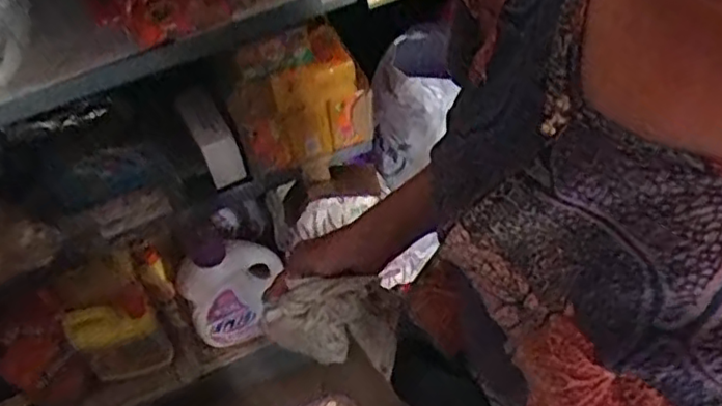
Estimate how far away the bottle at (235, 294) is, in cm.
129.9
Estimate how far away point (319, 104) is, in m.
1.047
